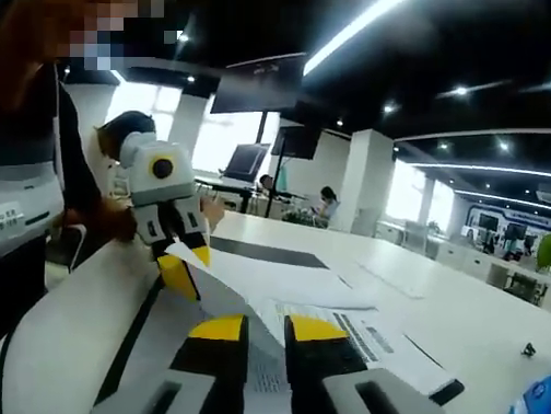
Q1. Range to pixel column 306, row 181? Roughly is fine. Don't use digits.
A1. Five hundred eleven centimetres

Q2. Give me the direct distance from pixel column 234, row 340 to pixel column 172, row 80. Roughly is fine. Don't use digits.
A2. Five hundred thirty centimetres

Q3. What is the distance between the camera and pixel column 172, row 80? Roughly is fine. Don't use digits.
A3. Four hundred six centimetres

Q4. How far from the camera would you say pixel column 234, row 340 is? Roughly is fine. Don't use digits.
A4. Eight centimetres

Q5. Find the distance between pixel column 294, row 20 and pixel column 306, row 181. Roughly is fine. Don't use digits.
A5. Three hundred forty-seven centimetres

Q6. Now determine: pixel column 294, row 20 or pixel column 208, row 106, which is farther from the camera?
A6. Pixel column 208, row 106

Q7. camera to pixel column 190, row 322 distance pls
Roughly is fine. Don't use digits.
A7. Nineteen centimetres

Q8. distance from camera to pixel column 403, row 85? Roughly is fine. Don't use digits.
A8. Two hundred seventy-six centimetres

